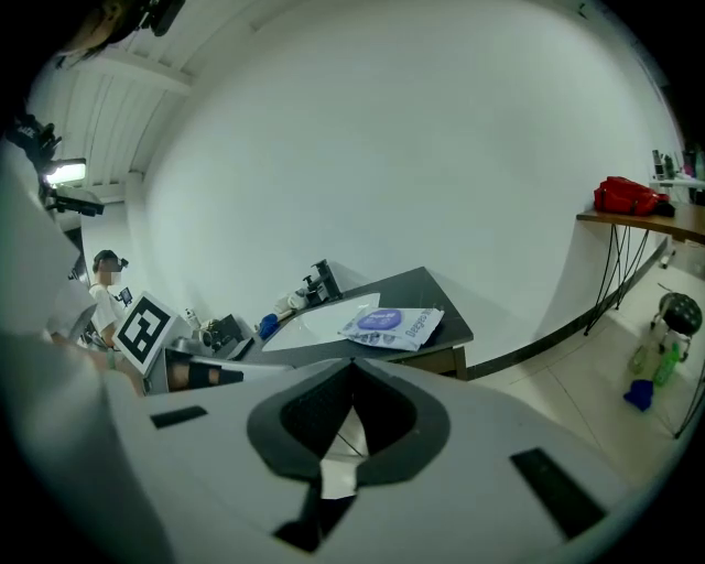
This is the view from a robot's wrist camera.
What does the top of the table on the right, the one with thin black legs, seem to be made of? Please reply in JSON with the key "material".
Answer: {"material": "wood"}
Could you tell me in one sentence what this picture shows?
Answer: A fisheye view over a gripper shows a dark-topped table with a white and purple packet on it, a plain white wall behind, a wooden-topped table with a red bag to the right, and a person in the background to the left.
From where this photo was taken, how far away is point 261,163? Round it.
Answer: 67 cm.
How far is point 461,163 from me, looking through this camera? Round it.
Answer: 50 cm.
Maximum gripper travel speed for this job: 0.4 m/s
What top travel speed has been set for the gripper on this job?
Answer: 0.4 m/s
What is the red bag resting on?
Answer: The wooden-topped table
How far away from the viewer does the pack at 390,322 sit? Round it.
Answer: 31 cm.
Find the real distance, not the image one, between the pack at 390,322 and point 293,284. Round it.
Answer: 63 cm.
